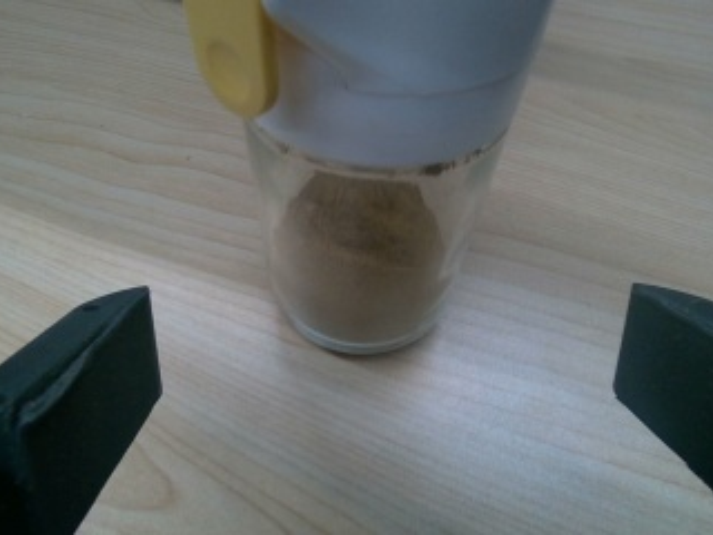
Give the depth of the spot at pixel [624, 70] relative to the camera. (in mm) 238
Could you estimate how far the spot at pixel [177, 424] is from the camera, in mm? 127
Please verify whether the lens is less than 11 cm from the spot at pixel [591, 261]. nope
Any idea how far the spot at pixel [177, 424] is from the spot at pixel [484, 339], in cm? 9.0
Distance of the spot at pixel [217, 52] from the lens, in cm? 6.2
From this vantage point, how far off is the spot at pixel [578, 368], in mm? 140
